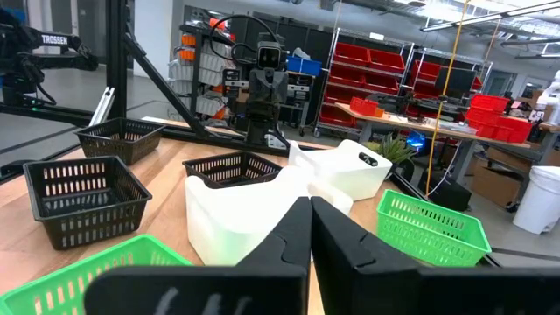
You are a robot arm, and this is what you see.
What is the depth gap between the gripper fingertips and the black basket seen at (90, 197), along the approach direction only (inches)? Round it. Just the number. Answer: 11
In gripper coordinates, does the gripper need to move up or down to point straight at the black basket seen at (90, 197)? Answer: down
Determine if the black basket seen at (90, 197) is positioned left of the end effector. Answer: Yes.
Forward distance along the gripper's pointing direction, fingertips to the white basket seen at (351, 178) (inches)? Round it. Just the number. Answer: 15
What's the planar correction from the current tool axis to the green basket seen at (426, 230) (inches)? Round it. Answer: right 8, down 7
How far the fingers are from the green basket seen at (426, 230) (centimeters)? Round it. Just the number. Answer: 35
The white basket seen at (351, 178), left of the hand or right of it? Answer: right
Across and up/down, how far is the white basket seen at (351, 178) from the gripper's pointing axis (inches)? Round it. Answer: right 5, down 6
